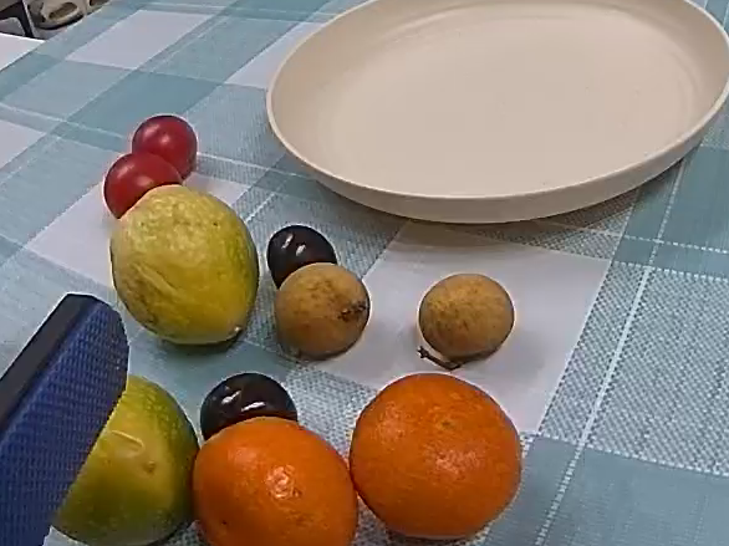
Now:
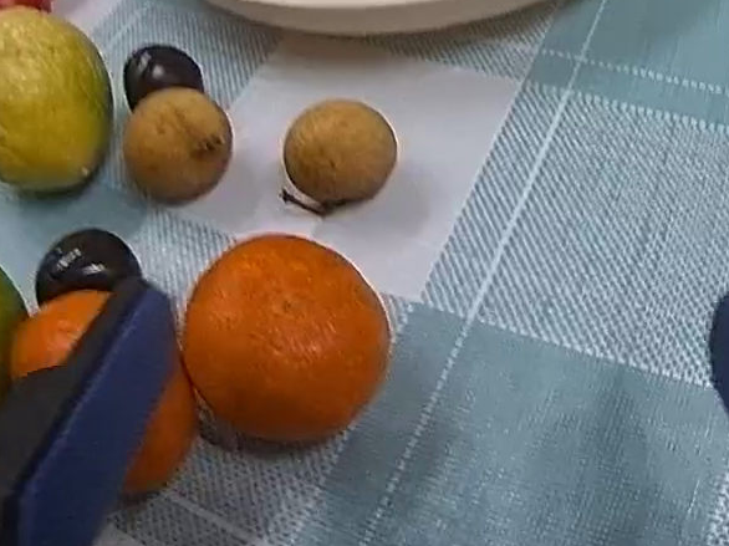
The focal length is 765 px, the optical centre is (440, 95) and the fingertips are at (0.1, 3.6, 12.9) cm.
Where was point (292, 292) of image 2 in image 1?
[451, 414]
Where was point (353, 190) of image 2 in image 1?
[478, 348]
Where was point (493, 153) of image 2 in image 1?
[590, 317]
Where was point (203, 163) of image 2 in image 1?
[349, 325]
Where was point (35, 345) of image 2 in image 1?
[218, 458]
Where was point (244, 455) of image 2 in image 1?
out of view
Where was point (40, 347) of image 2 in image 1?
[223, 459]
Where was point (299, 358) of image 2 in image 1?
[459, 465]
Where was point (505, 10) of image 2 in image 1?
[594, 202]
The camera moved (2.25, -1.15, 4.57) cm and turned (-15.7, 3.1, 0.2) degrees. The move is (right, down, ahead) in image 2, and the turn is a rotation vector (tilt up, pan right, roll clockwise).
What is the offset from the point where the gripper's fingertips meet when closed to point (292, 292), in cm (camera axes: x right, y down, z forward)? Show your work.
Match in image 1: (451, 414)
Lens distortion: large, but it has little effect on this depth
Without the rotation = (451, 414) rotated by (15.7, -3.1, -0.2) degrees = (411, 188)
Parallax in x = 411 - 292 = 119 px
Pixels from centre = 411 - 440 = -29 px
Depth = (focal length * move right - pixels from centre * move ahead) / parallax = (765 * 2.25 - (-29) * 4.57) / 119 = (1721.25 - (-132.53)) / 119 = 1853.78 / 119 = 15.6 cm
Right of the camera = (x - centre x) * depth / focal length = (292 - 440) * 15.6 / 765 = -3.0 cm
Down from the camera = (y - centre y) * depth / focal length = (292 - 95) * 15.6 / 765 = 4.0 cm
Offset = (right, down, depth) - fingertips = (-3.0, 4.0, 15.6) - (0.1, 3.6, 12.9) = (-3.1, 0.4, 2.7) cm
Is that point where the fingertips would close? no
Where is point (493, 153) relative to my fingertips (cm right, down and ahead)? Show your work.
Match in image 1: (590, 317)
Lens distortion: too large to triangulate
Depth ~ 21.5 cm
Right of the camera = (x - centre x) * depth / focal length = (493 - 440) * 21.5 / 765 = 1.5 cm
Down from the camera = (y - centre y) * depth / focal length = (153 - 95) * 21.5 / 765 = 1.6 cm
Offset = (right, down, depth) - fingertips = (1.5, 1.6, 21.5) - (0.1, 3.6, 12.9) = (1.4, -2.0, 8.6) cm
Is that point where the fingertips would close? no
